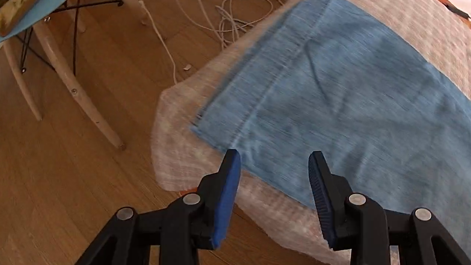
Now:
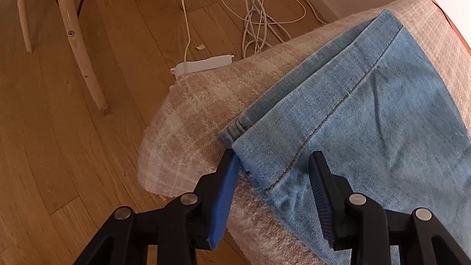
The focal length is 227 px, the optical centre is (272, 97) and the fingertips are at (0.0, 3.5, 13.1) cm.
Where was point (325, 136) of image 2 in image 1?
[268, 102]
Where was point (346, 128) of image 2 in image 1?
[286, 92]
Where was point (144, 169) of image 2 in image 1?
[158, 171]
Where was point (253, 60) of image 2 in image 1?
[210, 65]
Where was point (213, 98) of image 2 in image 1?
[186, 100]
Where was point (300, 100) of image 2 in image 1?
[241, 83]
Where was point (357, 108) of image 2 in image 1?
[293, 74]
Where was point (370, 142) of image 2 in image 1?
[311, 97]
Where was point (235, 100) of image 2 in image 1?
[200, 97]
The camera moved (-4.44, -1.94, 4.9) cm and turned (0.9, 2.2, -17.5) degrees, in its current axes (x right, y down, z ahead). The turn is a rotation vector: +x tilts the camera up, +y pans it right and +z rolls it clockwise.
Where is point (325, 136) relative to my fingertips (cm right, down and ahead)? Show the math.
Match in image 1: (268, 102)
Lens distortion: small
With the camera's turn undone = (268, 102) rotated by (-0.9, -2.2, 17.5) degrees = (258, 103)
Parallax in x = 258 − 325 = -67 px
Pixels from centre = 258 − 272 = -14 px
Depth = (focal length × move right − pixels from centre × move ahead) ÷ parallax = (227 × (-4.44) − (-14) × 4.9) ÷ (-67) = (-1007.88 − (-68.6)) ÷ (-67) = -939.28 ÷ (-67) = 14.0 cm
Right of the camera = (x − centre x) × depth ÷ focal length = (325 − 272) × 14.0 ÷ 227 = 3.3 cm
Down from the camera = (y − centre y) × depth ÷ focal length = (136 − 97) × 14.0 ÷ 227 = 2.4 cm
From the fingertips = (right, down, depth) − fingertips = (3.3, 2.4, 14.0) − (0.0, 3.5, 13.1) = (3.3, -1.1, 0.9) cm
Would closing now pinch that exact spot? maybe
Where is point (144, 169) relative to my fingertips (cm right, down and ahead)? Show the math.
Match in image 1: (158, 171)
Lens distortion: too large to triangulate
Estimated depth ≈ 16.3 cm
Right of the camera ≈ -10.8 cm
Down from the camera ≈ 6.1 cm
From the fingertips = (right, down, depth) − fingertips = (-10.8, 6.1, 16.3) − (0.0, 3.5, 13.1) = (-10.8, 2.6, 3.2) cm
Would closing now pinch that exact spot? no
